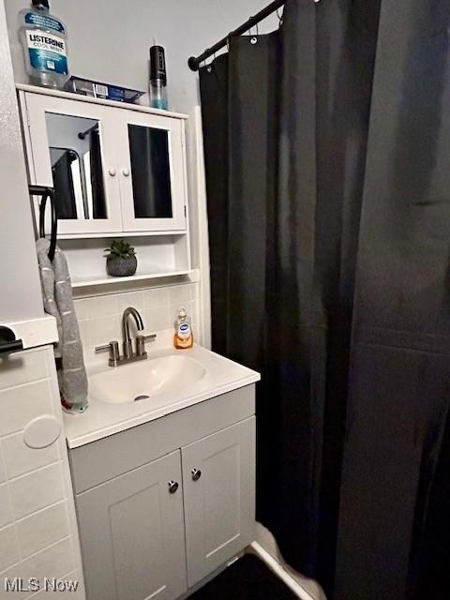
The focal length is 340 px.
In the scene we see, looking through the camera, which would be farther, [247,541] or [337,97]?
[247,541]

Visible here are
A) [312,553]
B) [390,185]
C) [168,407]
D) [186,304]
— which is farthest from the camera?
[186,304]

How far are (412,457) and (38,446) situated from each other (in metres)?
0.90

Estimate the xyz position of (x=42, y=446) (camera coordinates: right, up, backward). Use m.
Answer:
(-0.41, -0.33, -0.77)

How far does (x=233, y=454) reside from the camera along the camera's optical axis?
1.21 meters

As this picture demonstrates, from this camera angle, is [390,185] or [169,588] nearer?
[390,185]

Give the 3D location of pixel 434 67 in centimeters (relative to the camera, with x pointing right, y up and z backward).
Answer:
(45, 50, -73)

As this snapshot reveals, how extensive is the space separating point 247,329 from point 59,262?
72 centimetres

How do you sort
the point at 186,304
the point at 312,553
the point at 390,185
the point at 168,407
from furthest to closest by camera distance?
the point at 186,304
the point at 312,553
the point at 168,407
the point at 390,185

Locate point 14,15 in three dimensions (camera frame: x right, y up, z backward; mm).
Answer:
(-637, 862, -1030)

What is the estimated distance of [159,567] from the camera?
3.55ft

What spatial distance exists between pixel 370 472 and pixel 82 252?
118cm

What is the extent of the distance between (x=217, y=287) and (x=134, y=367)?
18.8 inches

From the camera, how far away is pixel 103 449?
2.97 ft

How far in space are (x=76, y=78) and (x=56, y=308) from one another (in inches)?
30.8

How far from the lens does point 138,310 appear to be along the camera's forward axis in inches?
54.4

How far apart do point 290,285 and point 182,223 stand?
51 centimetres

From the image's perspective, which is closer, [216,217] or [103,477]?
[103,477]

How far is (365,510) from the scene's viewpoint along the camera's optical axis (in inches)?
38.3

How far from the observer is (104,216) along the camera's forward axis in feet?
3.80

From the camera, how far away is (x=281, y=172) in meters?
1.07

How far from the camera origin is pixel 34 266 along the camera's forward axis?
71 centimetres

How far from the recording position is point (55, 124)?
3.38ft
